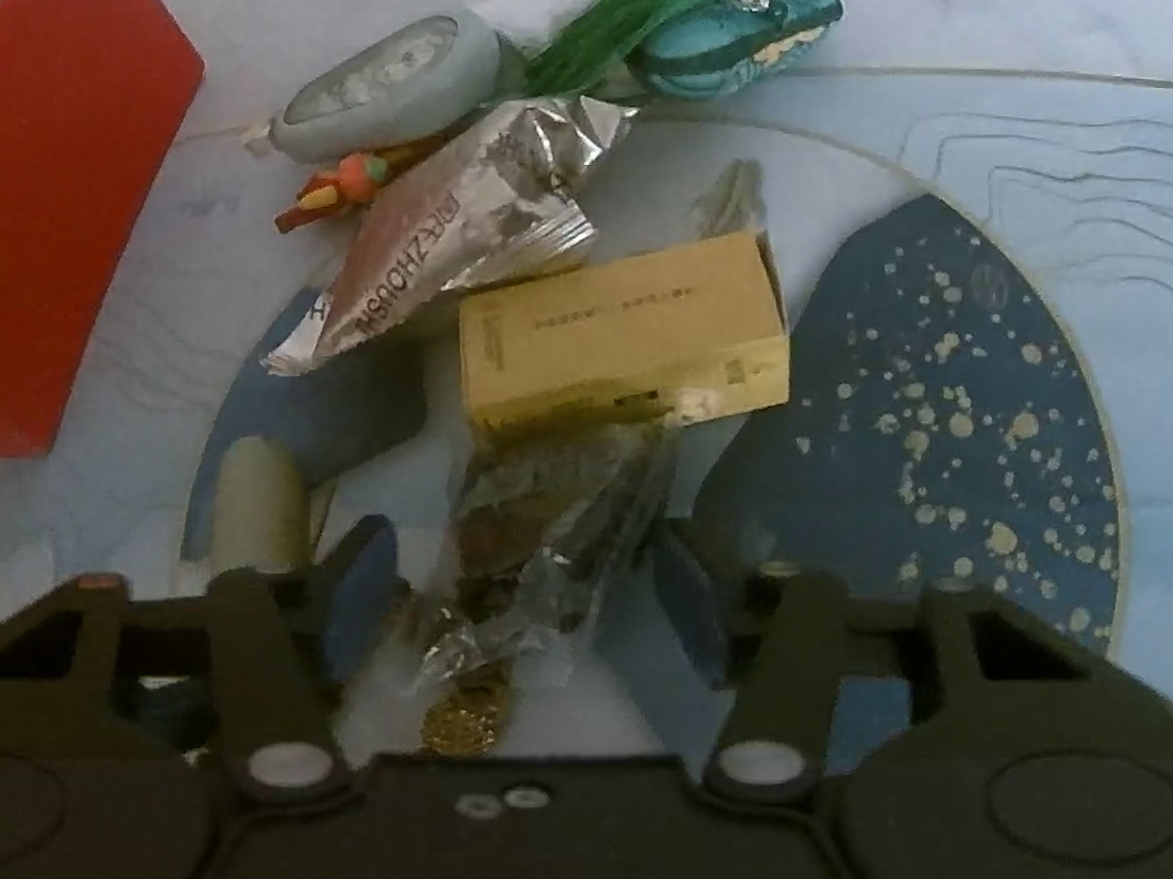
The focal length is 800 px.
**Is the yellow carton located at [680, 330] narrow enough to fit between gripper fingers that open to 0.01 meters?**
No

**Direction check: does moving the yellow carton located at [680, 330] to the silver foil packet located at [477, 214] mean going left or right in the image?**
left

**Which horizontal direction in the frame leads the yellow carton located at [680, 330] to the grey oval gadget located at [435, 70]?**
left

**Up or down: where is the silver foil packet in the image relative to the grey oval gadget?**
down

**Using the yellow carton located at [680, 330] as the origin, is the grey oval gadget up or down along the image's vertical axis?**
up

